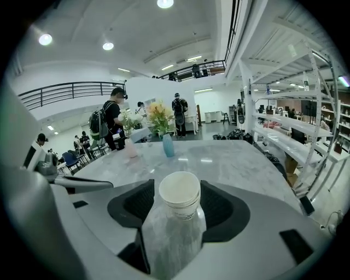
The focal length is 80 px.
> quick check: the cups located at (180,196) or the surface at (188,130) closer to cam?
cups located at (180,196)
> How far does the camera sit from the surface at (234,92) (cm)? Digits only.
384.2
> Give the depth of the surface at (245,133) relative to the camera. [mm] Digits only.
1981
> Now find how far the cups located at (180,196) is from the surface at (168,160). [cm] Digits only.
30.0
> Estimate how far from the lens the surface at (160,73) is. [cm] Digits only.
488.9
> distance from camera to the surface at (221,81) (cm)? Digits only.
363.1
